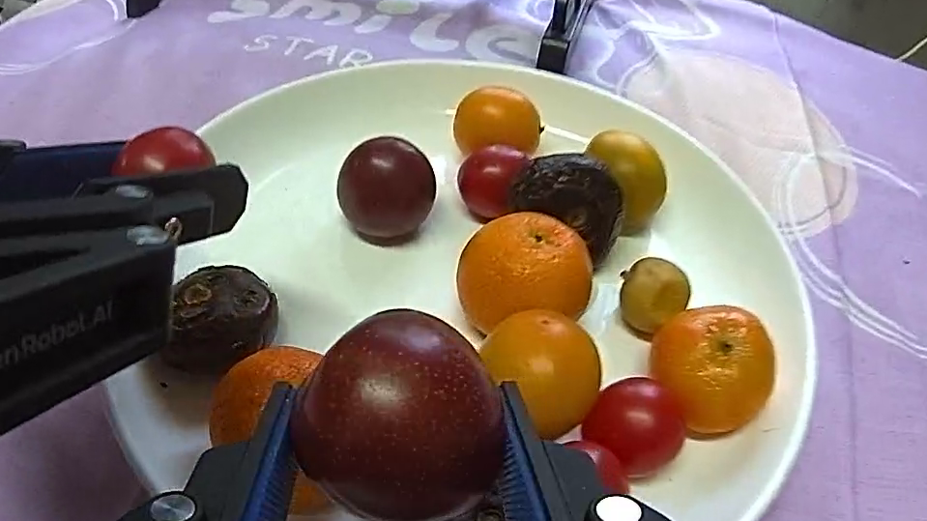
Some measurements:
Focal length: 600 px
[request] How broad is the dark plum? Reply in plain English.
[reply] 3.8 cm wide.
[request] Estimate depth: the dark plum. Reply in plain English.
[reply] 9.2 cm.
